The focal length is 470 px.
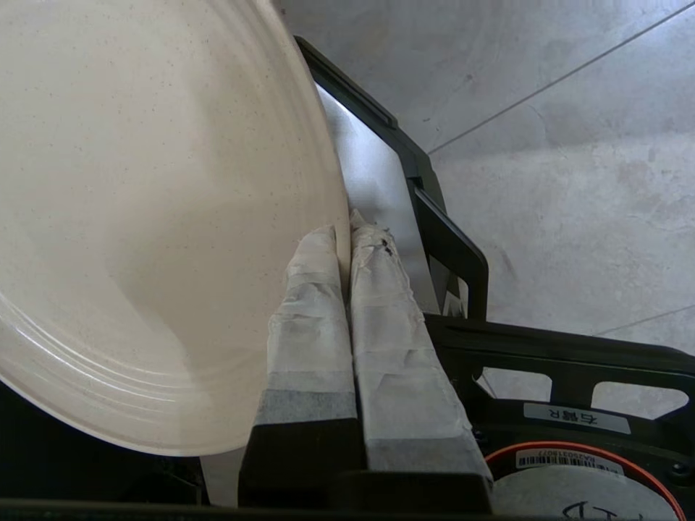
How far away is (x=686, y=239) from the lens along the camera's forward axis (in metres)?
0.585

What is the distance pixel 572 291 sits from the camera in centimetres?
65.0

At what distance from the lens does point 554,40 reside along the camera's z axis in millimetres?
543

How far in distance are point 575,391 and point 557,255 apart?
1.572ft

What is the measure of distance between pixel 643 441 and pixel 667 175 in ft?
1.603

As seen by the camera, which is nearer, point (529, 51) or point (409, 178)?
point (409, 178)

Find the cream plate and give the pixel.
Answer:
(79, 216)

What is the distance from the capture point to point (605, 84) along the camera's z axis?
1.793 ft

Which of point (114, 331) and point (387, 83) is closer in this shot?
point (114, 331)

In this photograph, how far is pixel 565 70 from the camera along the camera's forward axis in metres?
0.552

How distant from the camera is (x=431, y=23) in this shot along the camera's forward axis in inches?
22.42

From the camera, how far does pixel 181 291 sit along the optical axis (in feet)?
0.596

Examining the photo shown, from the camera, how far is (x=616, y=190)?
1.923ft

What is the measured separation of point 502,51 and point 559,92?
0.269 feet

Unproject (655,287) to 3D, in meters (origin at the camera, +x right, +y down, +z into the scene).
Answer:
(0.386, 0.035, 0.618)

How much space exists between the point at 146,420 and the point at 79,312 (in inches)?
2.20

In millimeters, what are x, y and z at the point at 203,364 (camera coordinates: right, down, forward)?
(-59, 43, 187)

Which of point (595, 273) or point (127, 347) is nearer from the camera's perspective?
point (127, 347)
